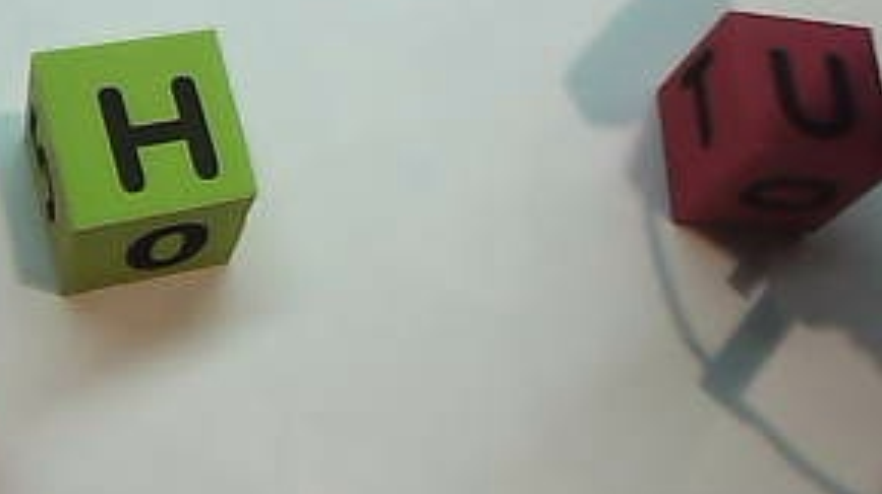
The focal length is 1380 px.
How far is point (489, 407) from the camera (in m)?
0.410
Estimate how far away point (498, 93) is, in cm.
45.7
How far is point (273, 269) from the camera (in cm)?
41.0
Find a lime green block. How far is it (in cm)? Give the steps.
Pixel: (141, 160)
Endpoints: (117, 43), (162, 271)
Span in the image = sqrt((162 - 117)^2 + (271 - 43)^2) = 232 px
True span ≈ 6.5 cm
Depth = focal length * true span / span in the image = 1380 * 6.5 / 232 = 38.7 cm
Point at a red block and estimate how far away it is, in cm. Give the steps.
Pixel: (779, 138)
Endpoints: (776, 16), (776, 227)
Span in the image = 227 - 16 = 211 px
True span ≈ 6.8 cm
Depth = focal length * true span / span in the image = 1380 * 6.8 / 211 = 44.5 cm
